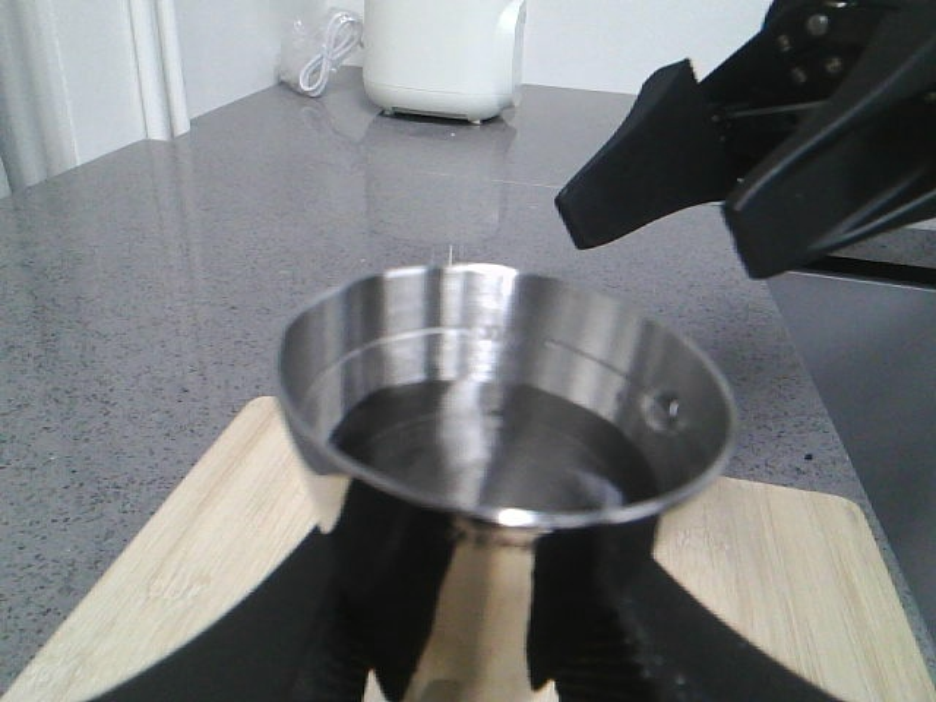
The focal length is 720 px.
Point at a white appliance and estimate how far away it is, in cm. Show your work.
Location: (440, 57)
Edge pixels: (366, 58), (521, 61)
Span in the image = sqrt((521 - 366)^2 + (61 - 58)^2) = 155 px
Actual span: about 20.5 cm
Distance = focal length * actual span / span in the image = 720 * 20.5 / 155 = 95.2 cm
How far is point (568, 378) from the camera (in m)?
0.103
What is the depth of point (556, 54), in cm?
122.6
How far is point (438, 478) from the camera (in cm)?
9.8
